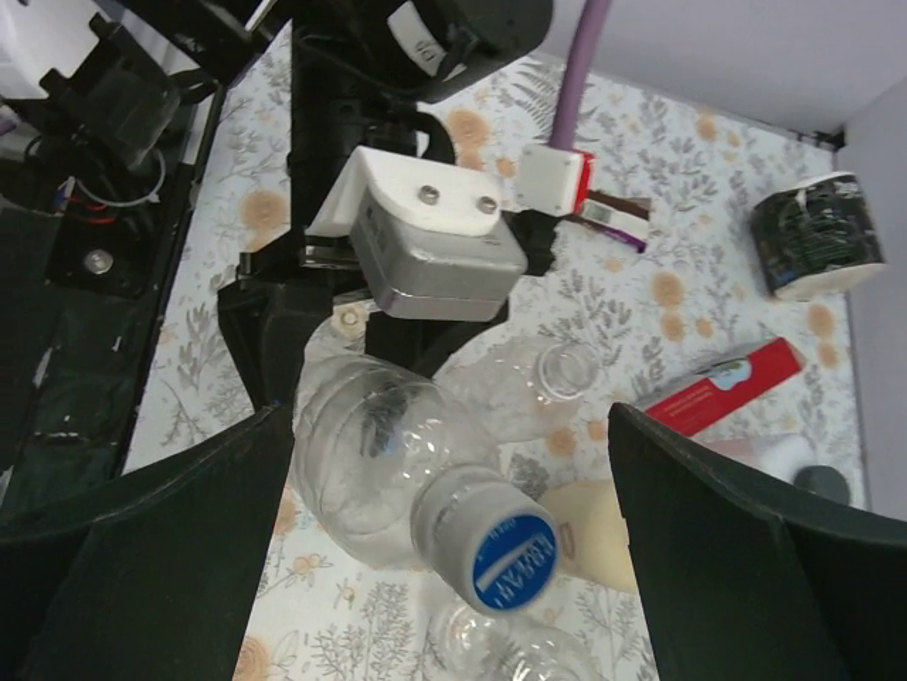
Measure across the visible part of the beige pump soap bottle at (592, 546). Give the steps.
Actual size ≈ 7.8 cm
Endpoints: (574, 482), (603, 585)
Apparent size = √((603 - 574)² + (585 - 482)²) = 107 px
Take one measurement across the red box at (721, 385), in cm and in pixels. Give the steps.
Actual size ≈ 4.6 cm
Endpoints: (710, 365), (736, 409)
Apparent size = √((736 - 710)² + (409 - 365)²) = 51 px
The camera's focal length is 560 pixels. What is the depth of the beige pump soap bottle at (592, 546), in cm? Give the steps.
Distance from the camera = focal length · actual size / apparent size = 560 · 7.8 / 107 = 40.8 cm
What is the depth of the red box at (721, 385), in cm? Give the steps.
Distance from the camera = focal length · actual size / apparent size = 560 · 4.6 / 51 = 50.5 cm
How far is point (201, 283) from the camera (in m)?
0.46
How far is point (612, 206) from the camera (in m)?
0.56
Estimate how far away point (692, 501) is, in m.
0.10
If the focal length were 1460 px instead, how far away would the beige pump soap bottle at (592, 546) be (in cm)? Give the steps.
Distance from the camera = focal length · actual size / apparent size = 1460 · 7.8 / 107 = 106.4 cm
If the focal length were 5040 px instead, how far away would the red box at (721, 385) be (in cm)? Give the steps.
Distance from the camera = focal length · actual size / apparent size = 5040 · 4.6 / 51 = 454.6 cm
